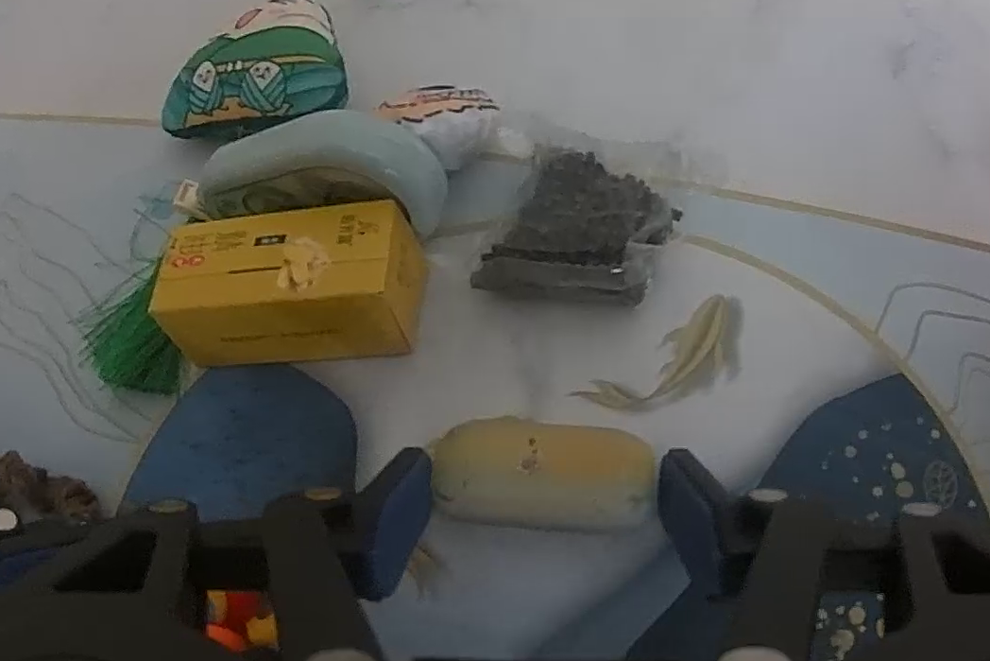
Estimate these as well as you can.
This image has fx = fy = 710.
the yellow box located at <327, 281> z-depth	171 mm
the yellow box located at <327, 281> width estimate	41 mm
